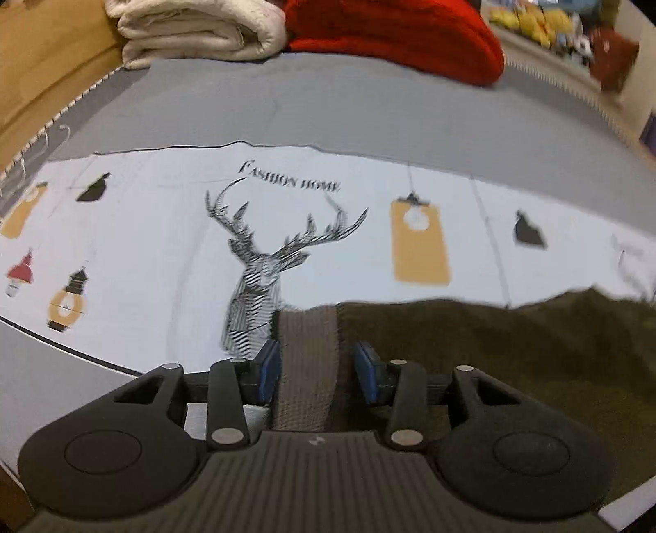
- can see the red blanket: Yes
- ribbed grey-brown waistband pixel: 308,336
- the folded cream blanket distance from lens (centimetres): 58.1
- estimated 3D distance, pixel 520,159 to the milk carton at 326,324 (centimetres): Not in this picture
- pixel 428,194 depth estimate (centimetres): 36.1
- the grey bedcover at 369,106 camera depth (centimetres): 48.7
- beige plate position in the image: Not found
